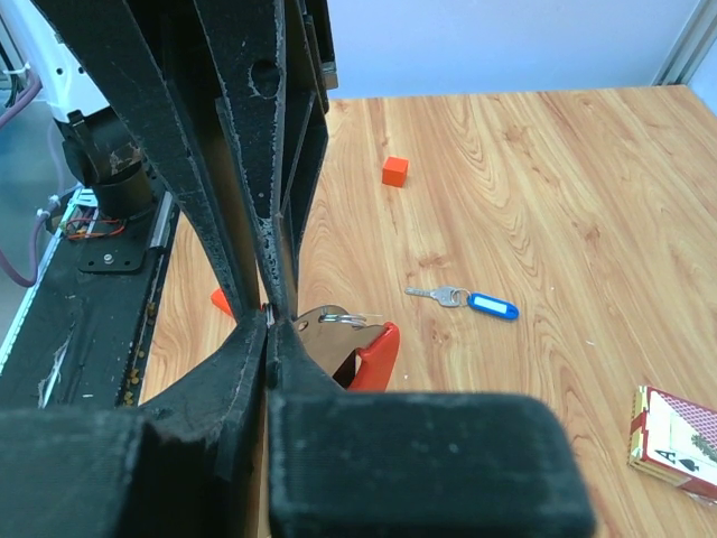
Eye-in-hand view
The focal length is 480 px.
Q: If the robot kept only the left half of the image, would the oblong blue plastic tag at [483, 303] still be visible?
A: no
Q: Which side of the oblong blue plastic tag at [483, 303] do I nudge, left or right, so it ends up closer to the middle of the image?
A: right
